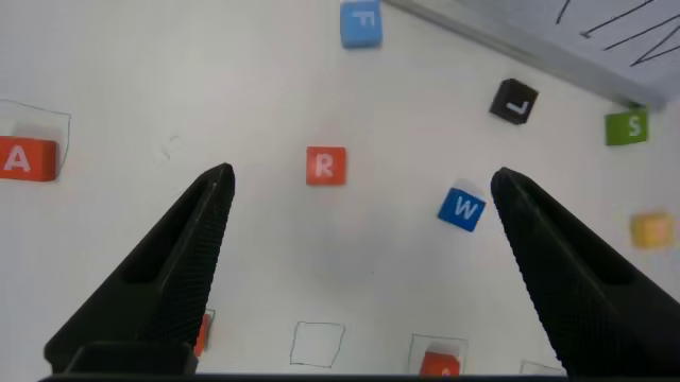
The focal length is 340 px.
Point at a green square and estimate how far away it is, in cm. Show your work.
Pixel: (627, 123)
Endpoints: (625, 112), (627, 143)
Size in pixels = √((627 − 625)² + (143 − 112)²) = 31 px
Physical size ≈ 2.9 cm
Depth = focal length × physical size / size in pixels = 340 × 2.9 / 31 = 31.8 cm
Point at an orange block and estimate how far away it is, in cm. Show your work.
Pixel: (27, 153)
Endpoints: (26, 179), (29, 138)
Size in pixels = √((29 − 26)² + (179 − 138)²) = 41 px
Physical size ≈ 2.9 cm
Depth = focal length × physical size / size in pixels = 340 × 2.9 / 41 = 24.0 cm
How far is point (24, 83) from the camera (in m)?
0.244
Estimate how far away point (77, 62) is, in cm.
24.8
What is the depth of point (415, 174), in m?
0.300
